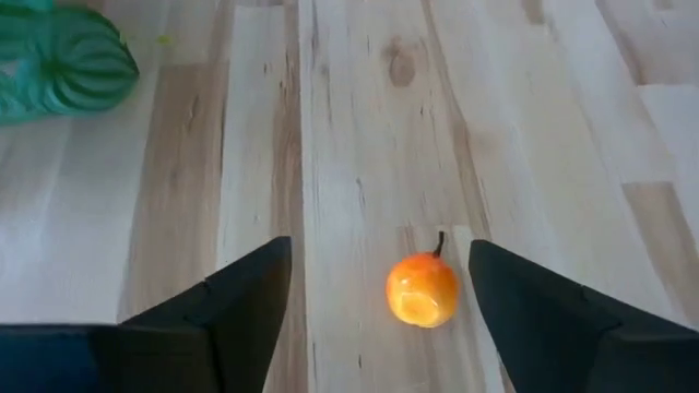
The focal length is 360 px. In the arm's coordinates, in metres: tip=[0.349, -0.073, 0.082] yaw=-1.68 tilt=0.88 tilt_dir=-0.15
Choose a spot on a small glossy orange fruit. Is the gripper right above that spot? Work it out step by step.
Small glossy orange fruit: pixel (421, 289)
Spot straight below the gripper: (366, 311)
Error right in the picture ≈ 0.021 m
Error up in the picture ≈ 0.003 m
Picture right, in the arm's axes = (cos(yaw), sin(yaw)) = (cos(-1.68), sin(-1.68)) = (-0.109, -0.994)
Picture up, in the arm's axes = (-sin(yaw), cos(yaw)) = (0.994, -0.109)
Move = error right × picture right + error up × picture up = 0.021 × (-0.109, -0.994) + 0.003 × (0.994, -0.109) = (0.001, -0.021) m
Goal = tip + move = (0.349, -0.073) + (0.001, -0.021) = (0.350, -0.094) m
Length of the move = √(0.001² + (-0.021)²) = 0.021 m
Lined up (within 0.02 m)? 0.021 ≥ 0.02, so no
